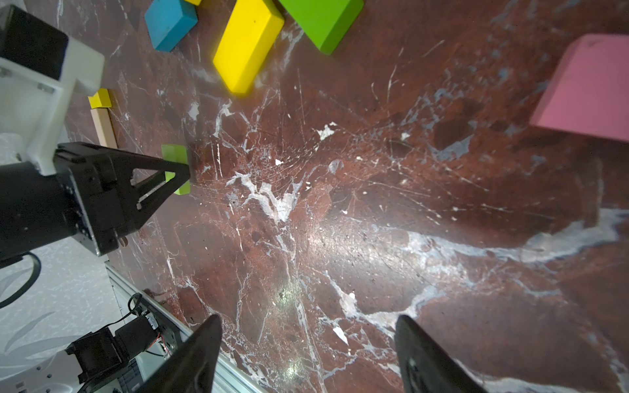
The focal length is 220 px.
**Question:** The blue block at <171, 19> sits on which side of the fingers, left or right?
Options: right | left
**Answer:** left

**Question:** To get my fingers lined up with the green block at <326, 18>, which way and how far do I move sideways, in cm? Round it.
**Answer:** right by 1 centimetre

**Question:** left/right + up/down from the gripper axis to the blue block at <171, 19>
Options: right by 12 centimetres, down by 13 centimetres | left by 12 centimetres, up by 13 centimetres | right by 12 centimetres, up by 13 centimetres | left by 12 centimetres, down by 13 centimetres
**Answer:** left by 12 centimetres, up by 13 centimetres

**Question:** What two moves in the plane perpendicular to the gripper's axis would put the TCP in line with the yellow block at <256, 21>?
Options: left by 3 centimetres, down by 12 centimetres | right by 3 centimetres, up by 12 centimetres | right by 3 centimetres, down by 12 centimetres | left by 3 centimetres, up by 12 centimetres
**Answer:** left by 3 centimetres, up by 12 centimetres

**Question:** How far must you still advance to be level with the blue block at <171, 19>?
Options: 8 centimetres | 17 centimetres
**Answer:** 17 centimetres

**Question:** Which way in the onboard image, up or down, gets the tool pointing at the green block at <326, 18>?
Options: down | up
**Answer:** up

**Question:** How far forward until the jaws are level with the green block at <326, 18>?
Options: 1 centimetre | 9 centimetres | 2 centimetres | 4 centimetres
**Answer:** 9 centimetres

